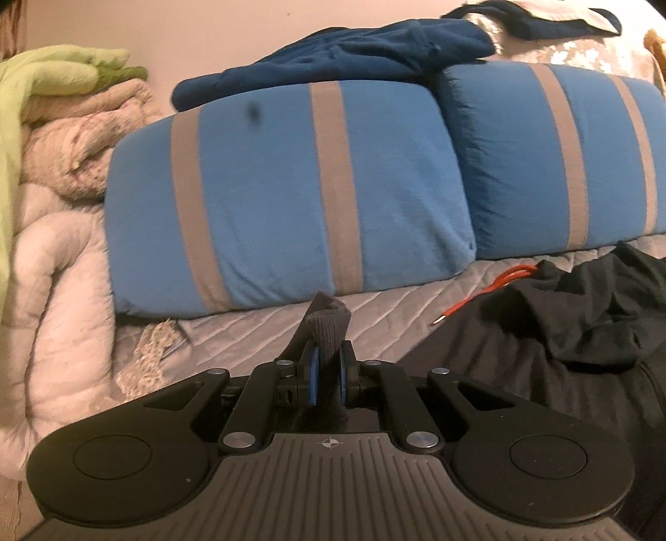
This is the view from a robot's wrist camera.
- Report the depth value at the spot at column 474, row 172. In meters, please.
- 0.367 meters.
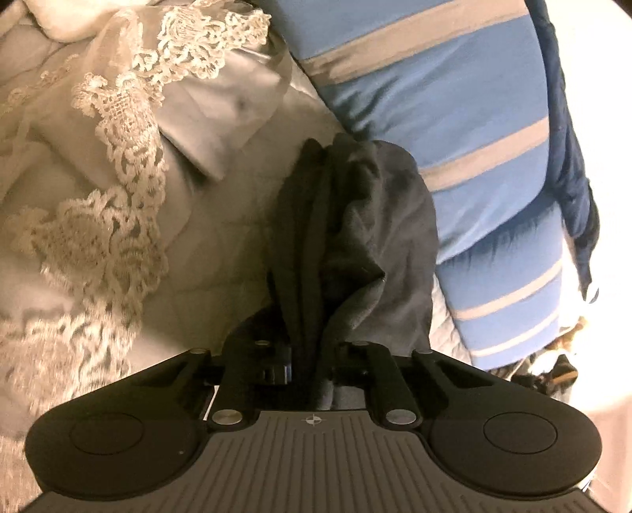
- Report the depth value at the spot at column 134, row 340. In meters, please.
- 0.119 meters.
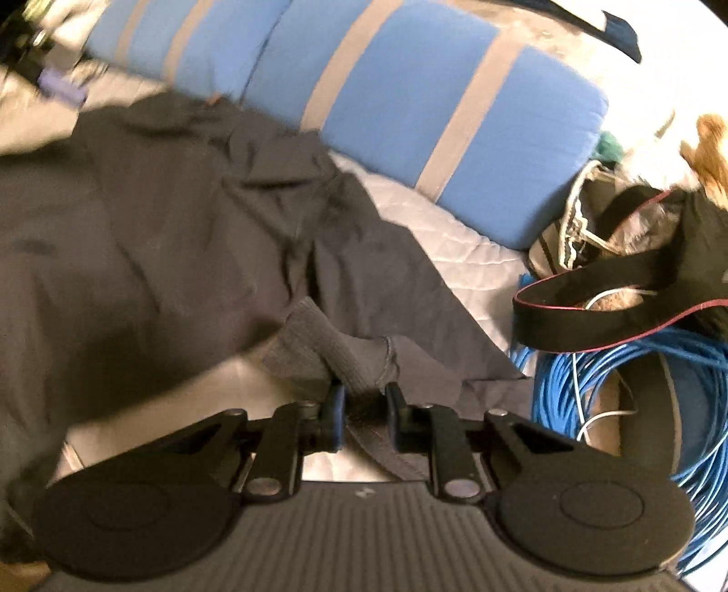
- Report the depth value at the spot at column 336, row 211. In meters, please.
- 0.383 meters.
